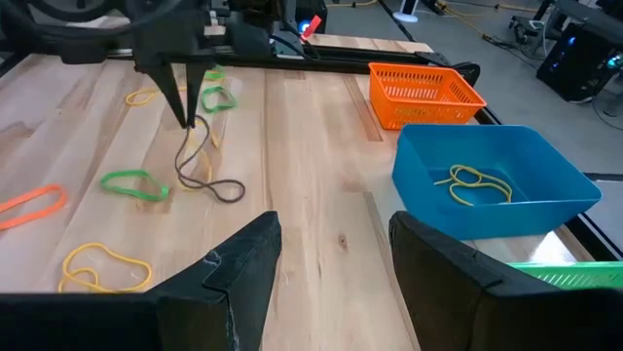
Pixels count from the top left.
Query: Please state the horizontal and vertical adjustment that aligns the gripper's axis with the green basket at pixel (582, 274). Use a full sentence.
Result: The alignment correction needed for the green basket at pixel (582, 274) in the tool frame is 21.9 centimeters right and 11.8 centimeters down.
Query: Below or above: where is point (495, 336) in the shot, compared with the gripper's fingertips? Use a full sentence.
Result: In the shot, point (495, 336) is below the gripper's fingertips.
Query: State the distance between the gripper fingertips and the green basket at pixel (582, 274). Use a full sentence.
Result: Distance from the claw tips to the green basket at pixel (582, 274) is estimated at 27.6 centimeters.
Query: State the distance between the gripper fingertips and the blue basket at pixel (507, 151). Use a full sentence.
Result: Distance from the claw tips to the blue basket at pixel (507, 151) is estimated at 39.7 centimeters.
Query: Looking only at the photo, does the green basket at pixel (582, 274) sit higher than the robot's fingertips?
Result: No.
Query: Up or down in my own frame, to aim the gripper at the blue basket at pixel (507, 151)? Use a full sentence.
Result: In the gripper's frame, the vertical direction toward the blue basket at pixel (507, 151) is down.
